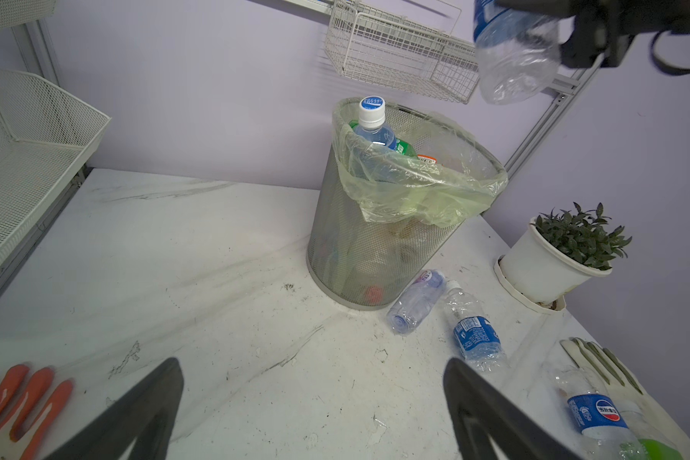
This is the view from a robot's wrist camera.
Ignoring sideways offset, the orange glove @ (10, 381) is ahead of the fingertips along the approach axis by 4.9 inches.
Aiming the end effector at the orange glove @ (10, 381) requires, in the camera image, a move down.
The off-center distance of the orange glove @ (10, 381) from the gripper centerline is 13.1 inches left.
